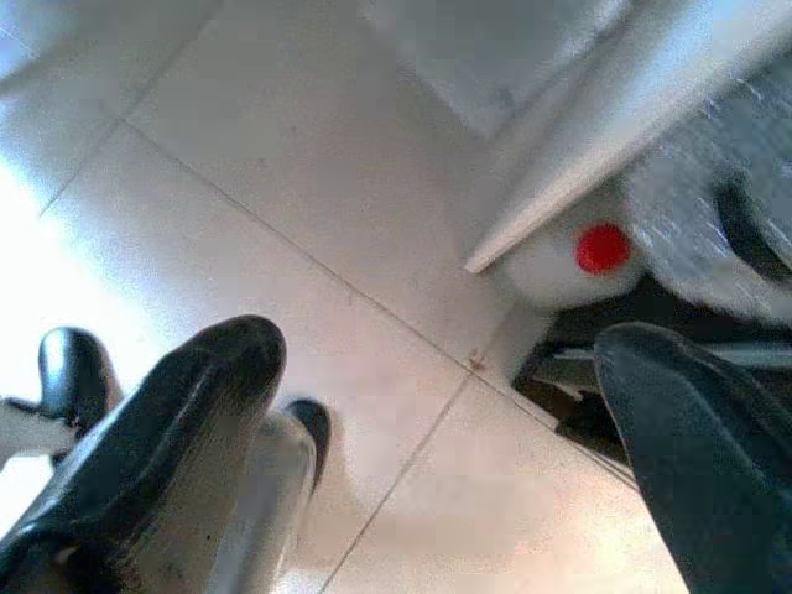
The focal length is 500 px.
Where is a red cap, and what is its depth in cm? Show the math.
Pixel: (603, 244)
Endpoints: (602, 224), (602, 274)
Size in the image = 274 − 224 = 50 px
True size ≈ 4.7 cm
Depth = focal length × true size ÷ size in the image = 500 × 4.7 ÷ 50 = 47.0 cm
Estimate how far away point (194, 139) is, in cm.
67.3
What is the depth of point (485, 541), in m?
0.662
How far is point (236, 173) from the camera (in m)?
0.673
